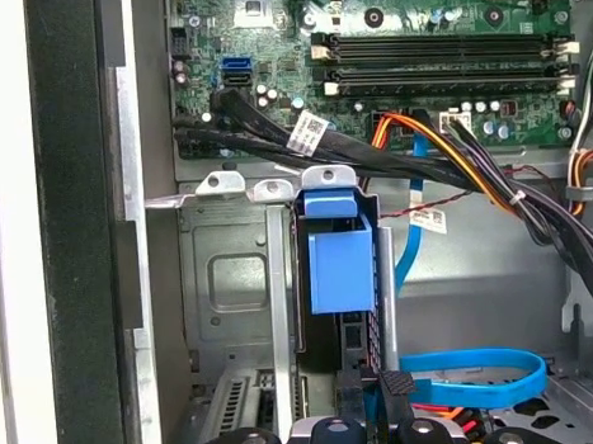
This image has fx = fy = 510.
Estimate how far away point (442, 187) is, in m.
0.279
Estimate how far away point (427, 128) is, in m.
0.264
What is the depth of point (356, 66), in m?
0.297
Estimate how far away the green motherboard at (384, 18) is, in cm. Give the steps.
Real span: about 24.4 cm
Edge pixels: (169, 18), (569, 18)
Span in the image = 569 - 169 = 400 px
Depth = focal length * real span / span in the image = 510 * 24.4 / 400 = 31.1 cm
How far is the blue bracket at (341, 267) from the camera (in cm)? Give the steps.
Real span: about 4.0 cm
Edge pixels: (336, 189), (345, 311)
Span in the image = sqrt((345 - 336)^2 + (311 - 189)^2) = 122 px
Depth = focal length * real span / span in the image = 510 * 4.0 / 122 = 16.7 cm
